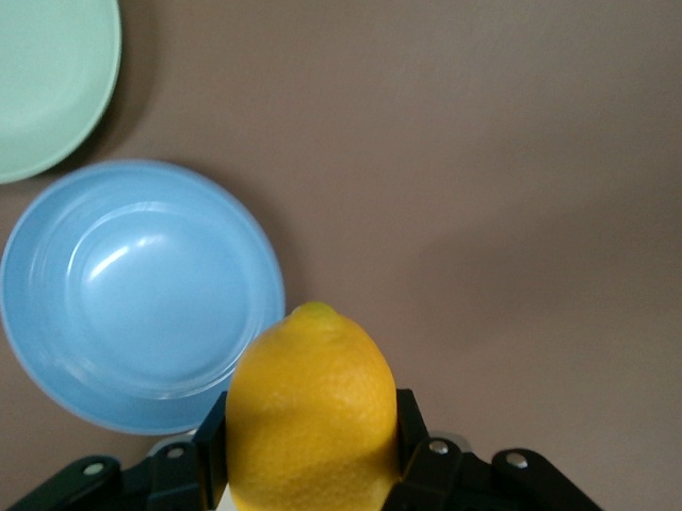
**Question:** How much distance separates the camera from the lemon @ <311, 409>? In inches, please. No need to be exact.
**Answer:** 5 in

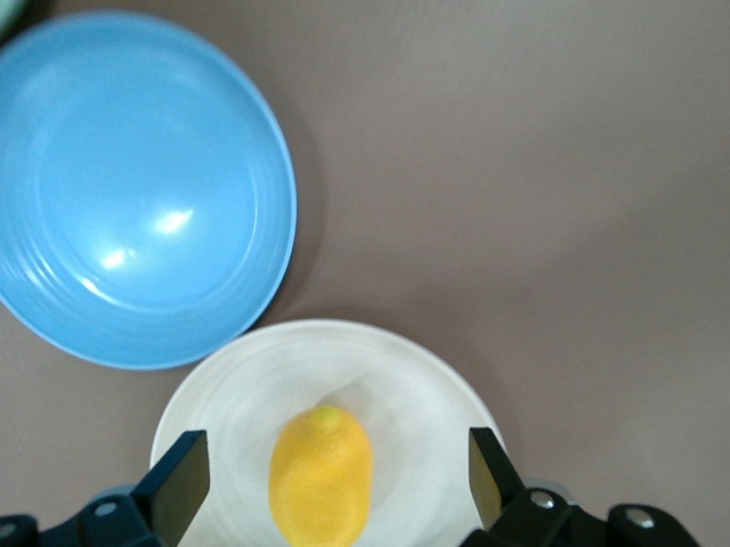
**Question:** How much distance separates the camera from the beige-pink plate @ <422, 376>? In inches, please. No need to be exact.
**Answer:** 11 in

